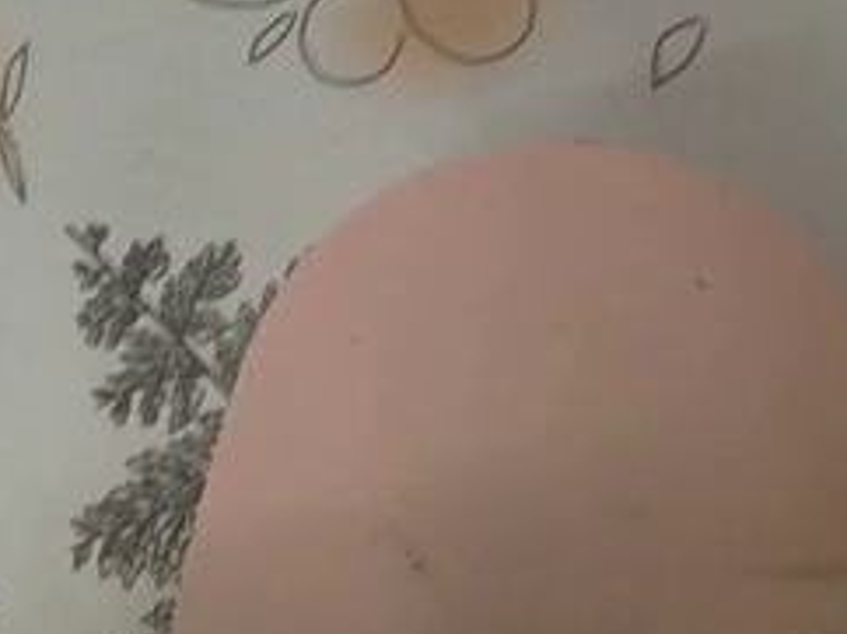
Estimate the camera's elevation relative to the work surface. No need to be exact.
approximately 10 cm
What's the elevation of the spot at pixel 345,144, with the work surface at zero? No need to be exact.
approximately 0 cm
